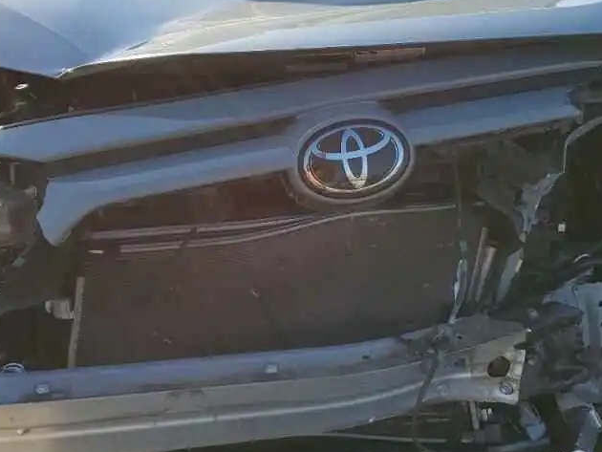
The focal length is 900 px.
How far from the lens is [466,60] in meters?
1.80

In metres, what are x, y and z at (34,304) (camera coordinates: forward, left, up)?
(1.78, 0.52, -0.15)

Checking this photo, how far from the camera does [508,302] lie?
188 cm

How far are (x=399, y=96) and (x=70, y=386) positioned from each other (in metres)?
0.81

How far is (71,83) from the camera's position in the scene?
1.90 m

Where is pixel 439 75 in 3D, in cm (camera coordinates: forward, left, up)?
(177, -27, 30)

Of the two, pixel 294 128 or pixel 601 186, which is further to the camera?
pixel 601 186

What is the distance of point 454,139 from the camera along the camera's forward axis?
68.7 inches

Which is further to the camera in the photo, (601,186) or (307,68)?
(601,186)

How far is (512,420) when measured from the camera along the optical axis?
193cm

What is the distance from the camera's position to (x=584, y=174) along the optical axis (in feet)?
7.04

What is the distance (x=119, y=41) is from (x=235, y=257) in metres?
0.50

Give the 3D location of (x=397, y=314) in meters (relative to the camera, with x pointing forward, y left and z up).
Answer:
(1.89, -0.20, -0.18)

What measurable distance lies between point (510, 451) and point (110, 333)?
0.86m

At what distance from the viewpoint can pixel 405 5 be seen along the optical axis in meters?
1.98

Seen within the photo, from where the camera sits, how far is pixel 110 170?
1672mm

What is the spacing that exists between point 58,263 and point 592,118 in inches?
45.7

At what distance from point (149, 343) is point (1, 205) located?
41cm

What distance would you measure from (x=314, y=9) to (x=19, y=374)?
0.97 metres

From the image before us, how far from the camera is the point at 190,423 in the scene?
1617 millimetres

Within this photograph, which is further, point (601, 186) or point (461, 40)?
point (601, 186)
